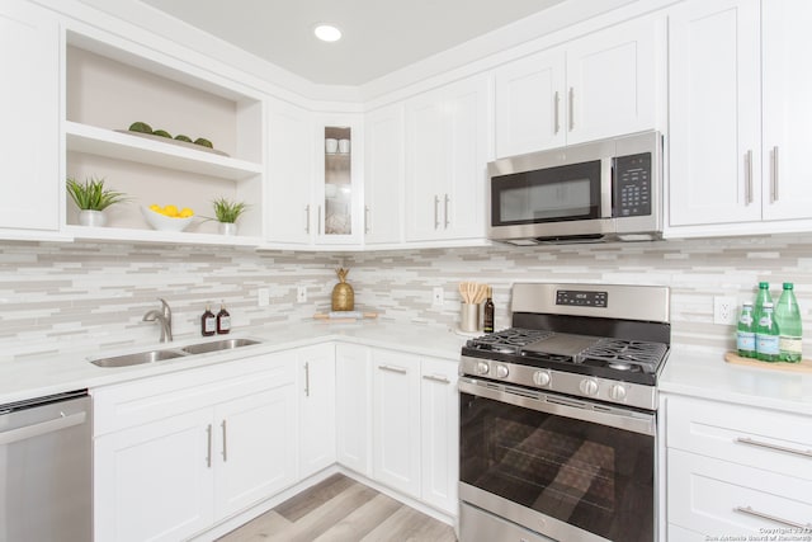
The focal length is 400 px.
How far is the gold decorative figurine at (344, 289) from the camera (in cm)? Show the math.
Endpoints: (343, 267), (342, 311)
Real span ≈ 33.2 cm
Apparent span = √((343 - 342)² + (311 - 267)²) = 44 px
Depth = focal length · real span / apparent span = 400 · 33.2 / 44 = 301.8 cm
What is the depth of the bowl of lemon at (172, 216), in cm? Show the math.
Endpoints: (144, 215), (195, 217)
Real span ≈ 25.3 cm
Apparent span = √((195 - 144)² + (217 - 215)²) = 51 px
Depth = focal length · real span / apparent span = 400 · 25.3 / 51 = 198.4 cm
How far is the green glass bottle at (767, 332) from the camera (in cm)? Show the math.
Endpoints: (766, 303), (768, 361)
Real span ≈ 22.3 cm
Apparent span = √((768 - 766)² + (361 - 303)²) = 58 px
Depth = focal length · real span / apparent span = 400 · 22.3 / 58 = 153.8 cm
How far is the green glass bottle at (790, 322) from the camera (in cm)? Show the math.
Endpoints: (784, 282), (793, 363)
Real span ≈ 31.2 cm
Apparent span = √((793 - 784)² + (363 - 282)²) = 81 px
Depth = focal length · real span / apparent span = 400 · 31.2 / 81 = 154.1 cm
